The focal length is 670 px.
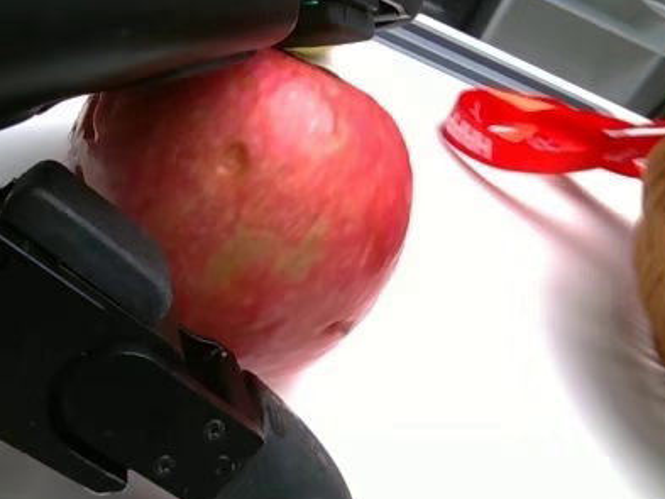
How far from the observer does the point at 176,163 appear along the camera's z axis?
0.11 m

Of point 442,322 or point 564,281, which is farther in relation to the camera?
point 564,281

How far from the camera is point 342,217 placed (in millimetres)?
116

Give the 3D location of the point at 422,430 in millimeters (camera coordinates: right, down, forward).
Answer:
(23, 47, 179)

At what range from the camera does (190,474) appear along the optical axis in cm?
9.5

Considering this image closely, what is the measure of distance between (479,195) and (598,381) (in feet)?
0.37

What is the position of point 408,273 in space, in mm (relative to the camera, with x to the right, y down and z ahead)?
(26, 8, 236)

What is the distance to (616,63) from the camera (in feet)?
12.04

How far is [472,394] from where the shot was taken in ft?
0.65

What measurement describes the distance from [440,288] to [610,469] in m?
0.08

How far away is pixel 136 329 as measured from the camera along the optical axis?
0.09m

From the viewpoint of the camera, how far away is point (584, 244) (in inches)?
12.60

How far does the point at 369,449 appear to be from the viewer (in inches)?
6.52

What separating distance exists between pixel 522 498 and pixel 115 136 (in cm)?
13.3

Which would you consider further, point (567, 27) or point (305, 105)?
point (567, 27)

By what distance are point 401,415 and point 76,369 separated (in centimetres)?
11.2

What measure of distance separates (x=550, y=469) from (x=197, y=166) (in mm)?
133

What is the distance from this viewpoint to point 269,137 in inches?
4.34

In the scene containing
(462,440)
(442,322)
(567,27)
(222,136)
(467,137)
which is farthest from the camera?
(567,27)

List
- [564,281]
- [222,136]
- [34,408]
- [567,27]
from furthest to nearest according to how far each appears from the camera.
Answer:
1. [567,27]
2. [564,281]
3. [222,136]
4. [34,408]

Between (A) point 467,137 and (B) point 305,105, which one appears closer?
(B) point 305,105

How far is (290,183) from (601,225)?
27.5cm

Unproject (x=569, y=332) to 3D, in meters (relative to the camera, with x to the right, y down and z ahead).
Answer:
(0.085, 0.030, 0.249)
